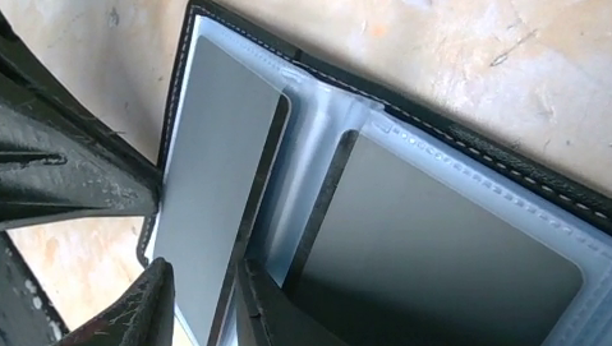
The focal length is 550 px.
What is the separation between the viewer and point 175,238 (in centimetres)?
18.0

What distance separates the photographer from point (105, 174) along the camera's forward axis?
0.179m

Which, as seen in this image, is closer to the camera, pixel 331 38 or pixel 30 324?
pixel 331 38

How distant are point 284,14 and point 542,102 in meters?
0.073

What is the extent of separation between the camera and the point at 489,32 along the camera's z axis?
4.47 inches

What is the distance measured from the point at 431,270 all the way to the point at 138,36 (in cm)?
15.0

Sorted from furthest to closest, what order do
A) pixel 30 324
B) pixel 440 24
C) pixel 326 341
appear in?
1. pixel 30 324
2. pixel 440 24
3. pixel 326 341

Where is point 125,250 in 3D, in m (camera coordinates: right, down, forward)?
(-0.077, 0.033, 0.227)

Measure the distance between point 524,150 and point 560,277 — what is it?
2.4cm

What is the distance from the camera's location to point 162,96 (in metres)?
0.199

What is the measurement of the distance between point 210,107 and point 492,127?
82mm

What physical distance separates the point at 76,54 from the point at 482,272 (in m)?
0.218

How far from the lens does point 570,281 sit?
0.099 metres

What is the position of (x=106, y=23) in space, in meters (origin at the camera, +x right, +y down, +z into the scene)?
(-0.086, -0.064, 0.230)

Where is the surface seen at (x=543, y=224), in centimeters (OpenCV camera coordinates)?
(4.0, 0.9, 10.2)

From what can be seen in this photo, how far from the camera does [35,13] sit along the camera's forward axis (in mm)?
293

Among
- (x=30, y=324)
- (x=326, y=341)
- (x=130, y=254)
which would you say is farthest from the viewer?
(x=30, y=324)

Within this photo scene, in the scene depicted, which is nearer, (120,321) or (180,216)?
(120,321)

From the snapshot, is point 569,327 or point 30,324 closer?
point 569,327

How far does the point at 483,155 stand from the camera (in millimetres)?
111

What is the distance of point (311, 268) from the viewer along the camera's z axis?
14.0 centimetres

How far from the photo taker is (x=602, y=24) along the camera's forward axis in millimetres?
100
